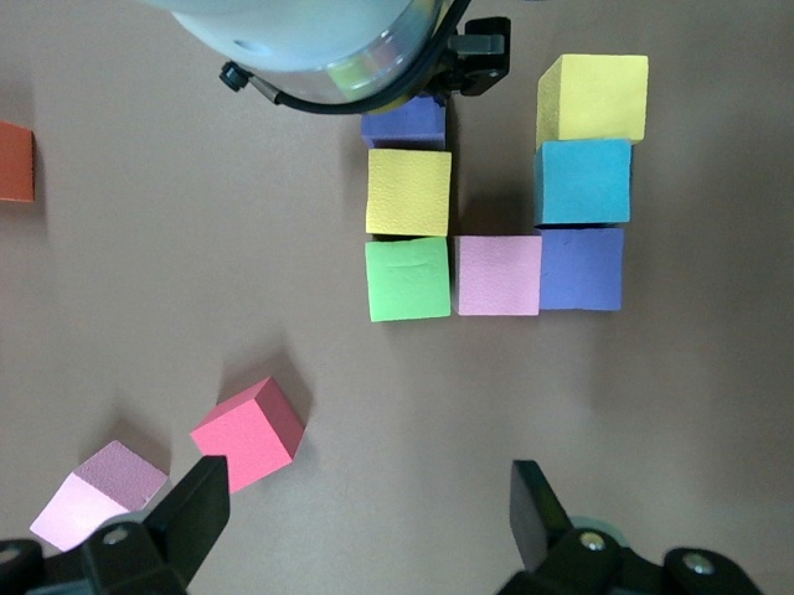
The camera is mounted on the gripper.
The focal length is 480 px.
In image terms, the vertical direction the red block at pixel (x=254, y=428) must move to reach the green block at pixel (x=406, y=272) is up.
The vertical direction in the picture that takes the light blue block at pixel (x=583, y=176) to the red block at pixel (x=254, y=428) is down.
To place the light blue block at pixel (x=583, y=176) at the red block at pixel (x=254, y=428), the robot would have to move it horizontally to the left in the image.
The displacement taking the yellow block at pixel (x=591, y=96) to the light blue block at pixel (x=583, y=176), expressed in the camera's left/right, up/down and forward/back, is 0.4 cm to the left, 5.7 cm down and 0.4 cm forward.
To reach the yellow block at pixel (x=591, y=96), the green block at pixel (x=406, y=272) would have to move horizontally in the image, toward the right.
